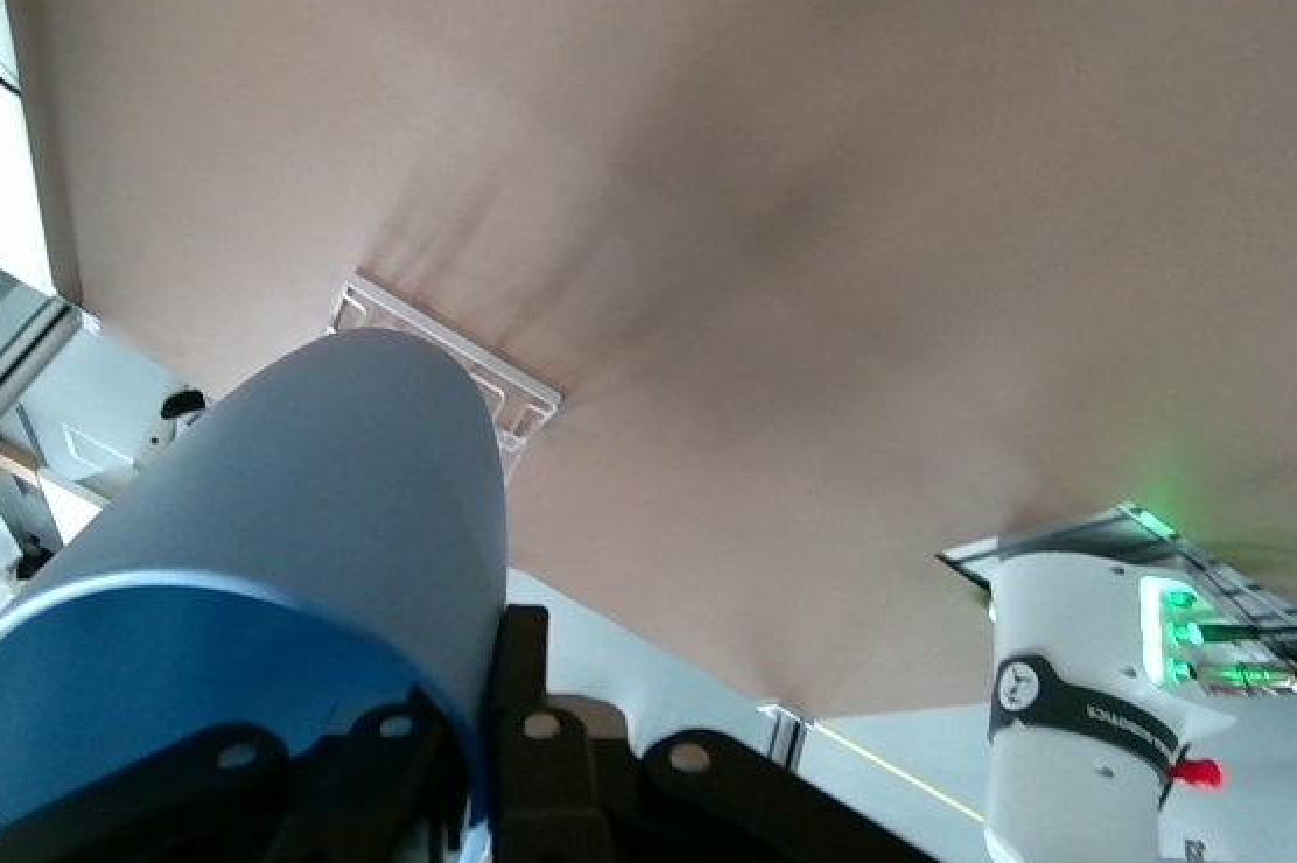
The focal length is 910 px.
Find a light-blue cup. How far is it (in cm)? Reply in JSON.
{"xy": [299, 565], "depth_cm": 11.8}
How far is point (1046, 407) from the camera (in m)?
0.62
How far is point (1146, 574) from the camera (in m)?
0.69
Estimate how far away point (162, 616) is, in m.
0.17
